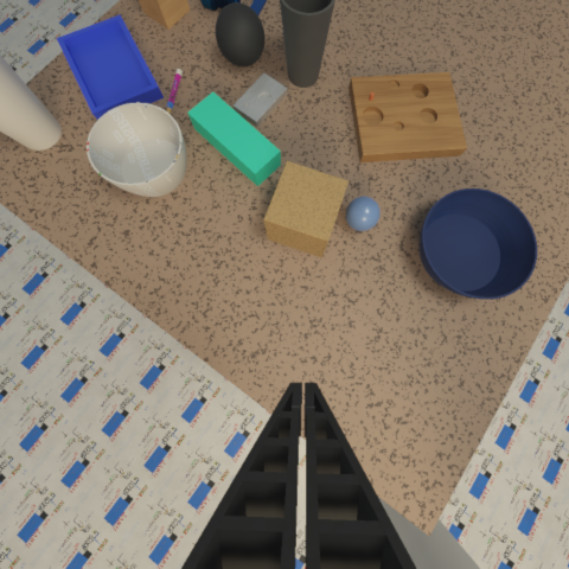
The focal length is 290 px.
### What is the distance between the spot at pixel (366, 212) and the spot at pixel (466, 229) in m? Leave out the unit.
0.149

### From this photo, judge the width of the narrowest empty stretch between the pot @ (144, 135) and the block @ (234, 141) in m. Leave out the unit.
0.026

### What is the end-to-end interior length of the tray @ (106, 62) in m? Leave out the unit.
0.122

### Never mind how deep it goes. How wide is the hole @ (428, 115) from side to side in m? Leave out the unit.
0.025

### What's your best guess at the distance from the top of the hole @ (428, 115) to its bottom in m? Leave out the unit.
0.007

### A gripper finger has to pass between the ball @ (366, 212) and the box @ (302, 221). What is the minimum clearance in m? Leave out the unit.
0.009

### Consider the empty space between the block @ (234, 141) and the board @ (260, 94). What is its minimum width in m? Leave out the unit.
0.014

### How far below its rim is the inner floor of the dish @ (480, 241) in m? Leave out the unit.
0.039

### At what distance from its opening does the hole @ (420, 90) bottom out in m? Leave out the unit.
0.011

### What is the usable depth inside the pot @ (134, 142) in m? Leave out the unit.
0.047

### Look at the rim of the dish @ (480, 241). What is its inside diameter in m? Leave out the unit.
0.133

